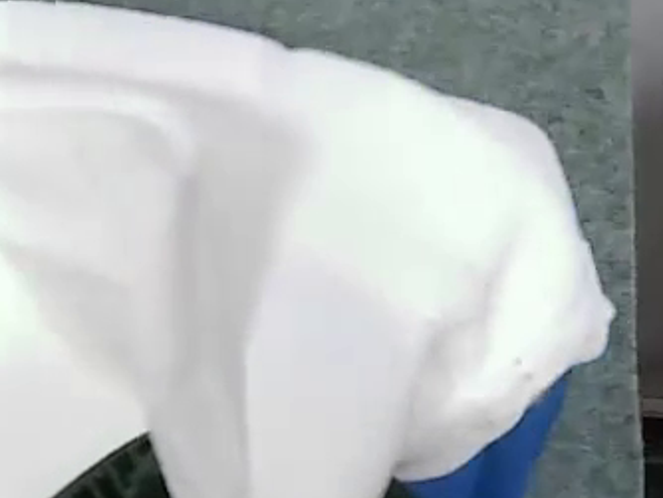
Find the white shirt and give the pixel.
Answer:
(155, 195)

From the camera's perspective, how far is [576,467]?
0.680 feet

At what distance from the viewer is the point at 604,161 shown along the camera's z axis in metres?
0.231

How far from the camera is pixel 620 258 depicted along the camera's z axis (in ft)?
0.731

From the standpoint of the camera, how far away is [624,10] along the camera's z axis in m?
0.248

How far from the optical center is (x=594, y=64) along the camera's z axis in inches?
9.50
